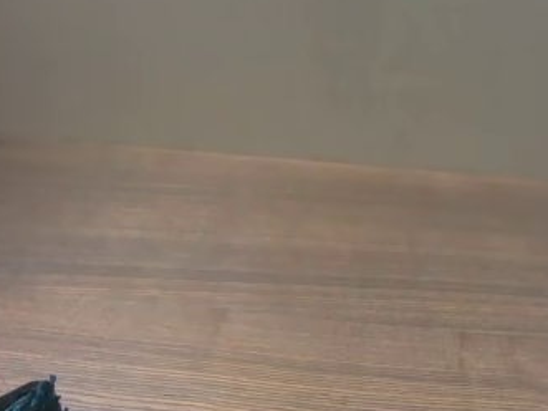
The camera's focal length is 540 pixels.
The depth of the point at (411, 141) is 23.9in.
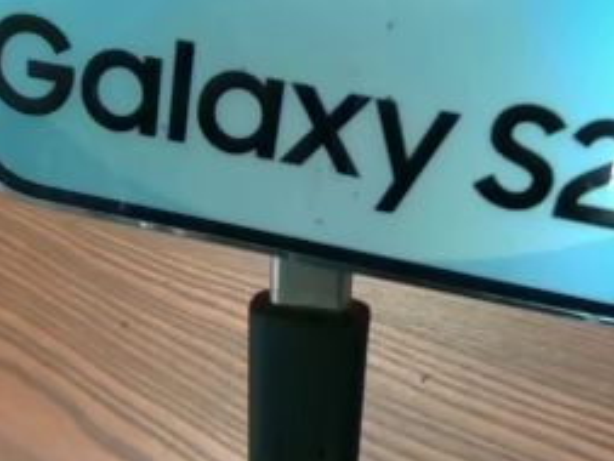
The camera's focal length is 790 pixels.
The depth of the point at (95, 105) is 2.7in.
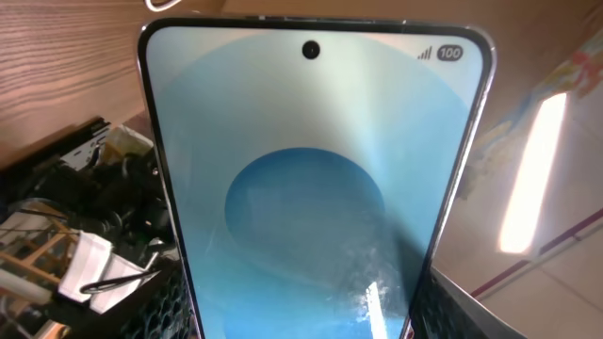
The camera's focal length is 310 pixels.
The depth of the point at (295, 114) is 2.6in.
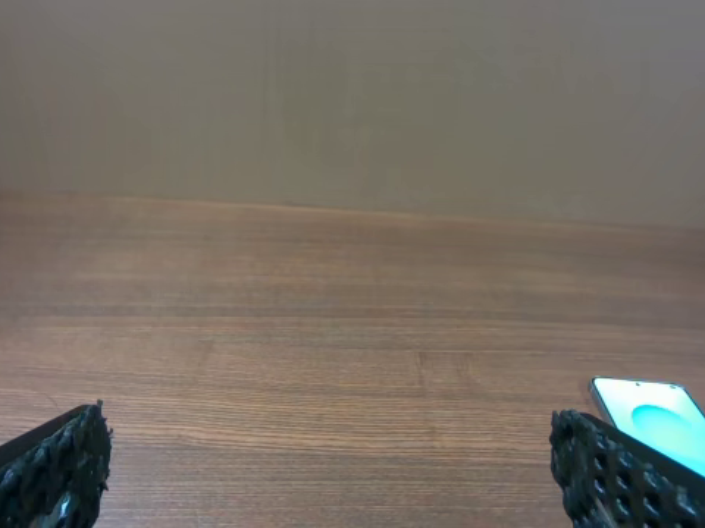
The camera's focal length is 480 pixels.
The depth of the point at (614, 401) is 13.7in.
